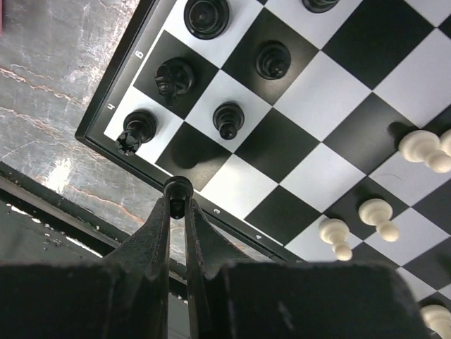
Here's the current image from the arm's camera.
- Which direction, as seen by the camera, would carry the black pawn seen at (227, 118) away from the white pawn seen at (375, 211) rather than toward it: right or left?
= left
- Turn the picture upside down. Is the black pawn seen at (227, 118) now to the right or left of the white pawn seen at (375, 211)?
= right
